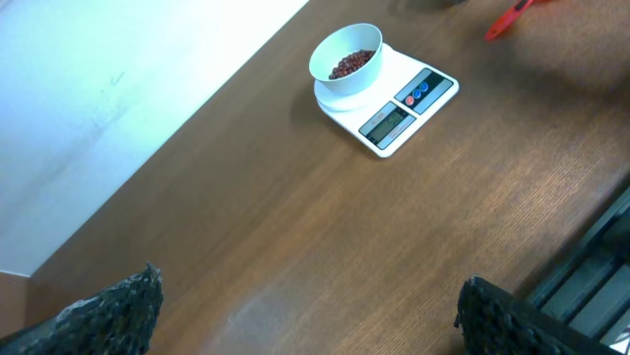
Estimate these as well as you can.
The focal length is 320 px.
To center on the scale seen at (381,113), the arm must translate right.
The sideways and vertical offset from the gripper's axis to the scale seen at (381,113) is 3.8 in to the right and 2.0 in down.
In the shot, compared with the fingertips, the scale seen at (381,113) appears higher.
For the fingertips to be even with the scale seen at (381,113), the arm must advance 15.7 in.
